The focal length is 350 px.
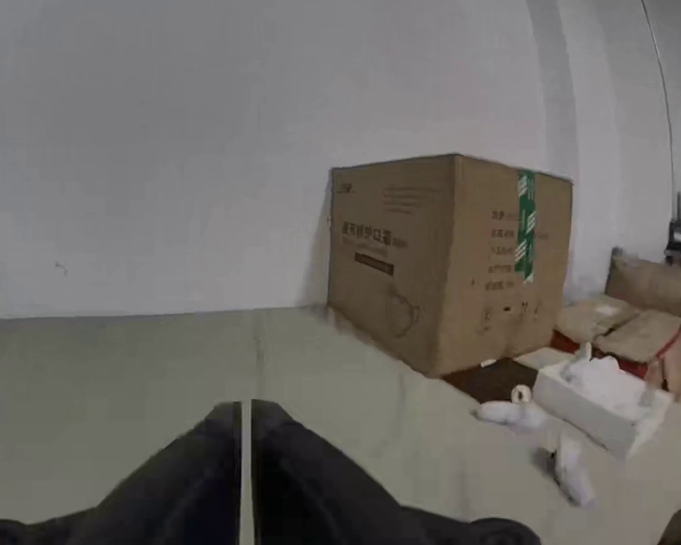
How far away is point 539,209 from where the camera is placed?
0.839 metres

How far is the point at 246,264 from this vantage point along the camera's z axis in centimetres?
113.4

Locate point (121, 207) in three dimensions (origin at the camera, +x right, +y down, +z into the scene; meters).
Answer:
(-0.659, -0.203, 0.912)

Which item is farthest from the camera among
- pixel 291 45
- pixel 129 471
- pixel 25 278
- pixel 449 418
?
pixel 291 45

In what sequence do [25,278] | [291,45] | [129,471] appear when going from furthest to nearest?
[291,45] > [25,278] > [129,471]

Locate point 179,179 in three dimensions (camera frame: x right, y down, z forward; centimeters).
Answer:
(-48.8, -29.3, 97.9)

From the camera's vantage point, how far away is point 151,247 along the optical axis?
3.216 ft

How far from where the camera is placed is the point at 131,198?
920 millimetres

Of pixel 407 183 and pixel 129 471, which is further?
pixel 407 183

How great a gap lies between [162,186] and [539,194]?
1.083 m

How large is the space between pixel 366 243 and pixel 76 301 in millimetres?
940

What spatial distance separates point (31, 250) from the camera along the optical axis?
0.794m

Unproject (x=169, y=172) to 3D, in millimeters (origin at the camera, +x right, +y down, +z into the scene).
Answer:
(-516, -313, 960)

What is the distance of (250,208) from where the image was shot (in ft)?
3.619

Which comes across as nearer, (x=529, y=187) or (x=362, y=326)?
(x=529, y=187)

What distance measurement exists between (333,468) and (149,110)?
1.134m

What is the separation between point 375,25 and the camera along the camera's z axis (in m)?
1.148

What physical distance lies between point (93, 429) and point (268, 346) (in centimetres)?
49.2

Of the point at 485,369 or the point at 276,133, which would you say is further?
the point at 276,133

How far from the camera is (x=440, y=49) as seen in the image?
1283mm

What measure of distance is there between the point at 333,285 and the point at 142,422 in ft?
2.777

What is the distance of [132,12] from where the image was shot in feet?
2.554

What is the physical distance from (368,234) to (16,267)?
3.702 feet
